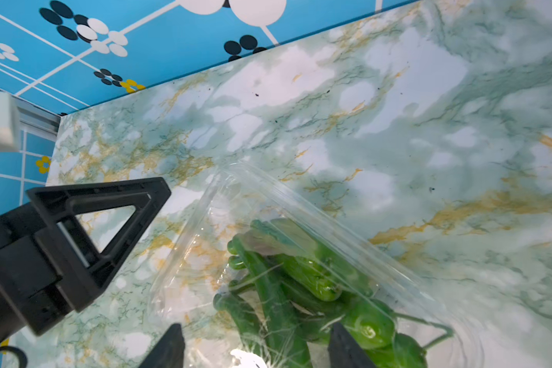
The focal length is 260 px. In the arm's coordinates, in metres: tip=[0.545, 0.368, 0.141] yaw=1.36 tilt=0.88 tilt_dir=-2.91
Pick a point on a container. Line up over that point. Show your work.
Container: pixel (248, 206)
Going straight down, the gripper lands at: (302, 317)
Offset right in the picture: about -0.062 m
Offset up in the picture: about 0.082 m
Picture right, in the arm's axes = (cos(yaw), sin(yaw)) = (cos(1.36), sin(1.36)) = (0.209, 0.978)
Picture up, in the arm's axes = (-sin(yaw), cos(yaw)) = (-0.978, 0.209)
Move = offset right * picture right + offset up * picture up = -0.062 * (0.209, 0.978) + 0.082 * (-0.978, 0.209) = (-0.093, -0.043) m
Target = tip + move = (0.545, 0.368) + (-0.093, -0.043) = (0.452, 0.325) m
Length of the move = sqrt((-0.093)^2 + (-0.043)^2) = 0.102 m
Lined up before the move (within 0.02 m)? 0.102 >= 0.02, so no
